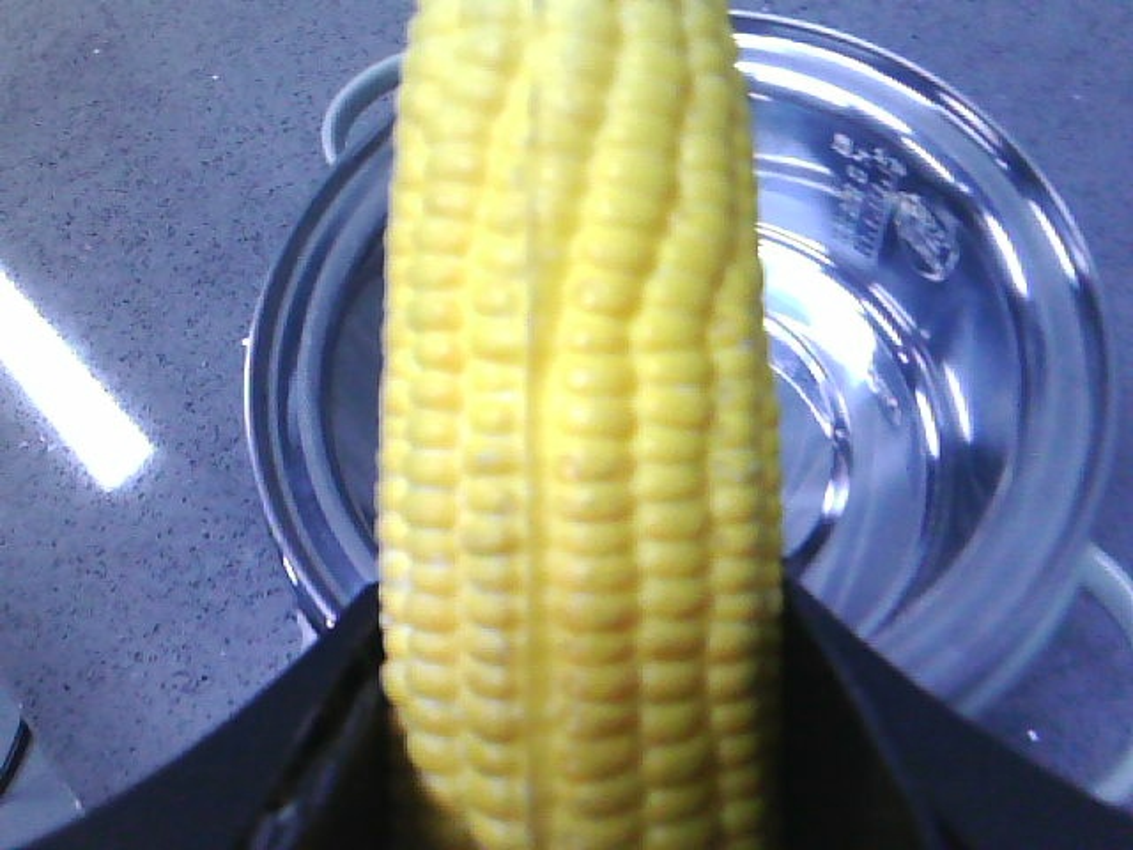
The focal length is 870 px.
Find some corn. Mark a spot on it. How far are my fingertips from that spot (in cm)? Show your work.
Where the fingertips would meet: at (583, 643), depth ≈ 11.7 cm
Corn: at (579, 450), depth ≈ 8.1 cm
Forward = object depth - fingertip depth = 8.1 - 11.7 = -3.6 cm
Right of the fingertips ≈ -0.1 cm
Down from the fingertips ≈ -2.8 cm
Total distance = √(forward² + right² + down²) = √((-3.6)² + (-0.1)² + (-2.8)²) = 4.6 cm
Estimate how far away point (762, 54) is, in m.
0.291
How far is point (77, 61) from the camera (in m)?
0.545
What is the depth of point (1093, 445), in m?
0.211
